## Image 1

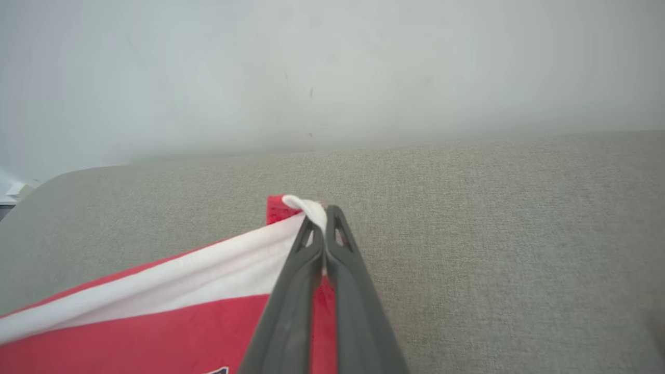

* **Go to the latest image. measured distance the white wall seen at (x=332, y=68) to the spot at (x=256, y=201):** 23 centimetres
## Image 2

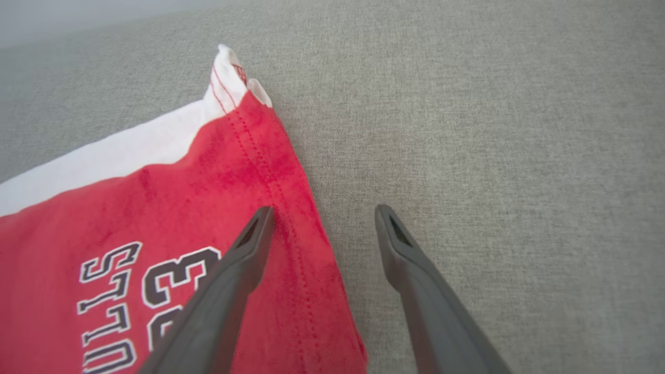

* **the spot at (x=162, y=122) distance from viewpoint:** 14 centimetres
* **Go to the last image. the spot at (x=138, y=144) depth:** 13 centimetres
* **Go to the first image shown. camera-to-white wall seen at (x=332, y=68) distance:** 38 centimetres
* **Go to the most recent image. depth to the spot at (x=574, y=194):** 11 centimetres
